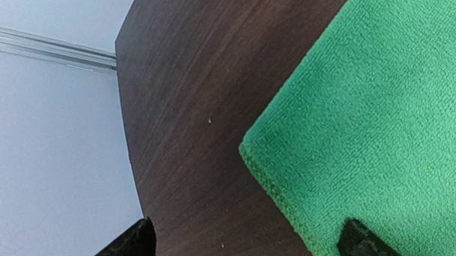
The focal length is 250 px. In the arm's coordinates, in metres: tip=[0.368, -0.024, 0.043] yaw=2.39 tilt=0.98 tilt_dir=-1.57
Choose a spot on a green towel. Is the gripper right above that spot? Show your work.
Green towel: at (367, 138)
Going straight down, the gripper lands at: (285, 226)
Error right in the image ≈ 0.041 m
Error up in the image ≈ 0.040 m
Image right, in the arm's axes = (cos(yaw), sin(yaw)) = (cos(2.39), sin(2.39)) = (-0.731, 0.683)
Image up, in the arm's axes = (-sin(yaw), cos(yaw)) = (-0.683, -0.731)
Move = error right × image right + error up × image up = 0.041 × (-0.731, 0.683) + 0.040 × (-0.683, -0.731) = (-0.057, -0.001) m
New position = tip + move = (0.368, -0.024) + (-0.057, -0.001) = (0.311, -0.025) m
Length of the move = √((-0.057)² + (-0.001)²) = 0.057 m
Lined up (within 0.02 m)? 0.057 ≥ 0.02, so no
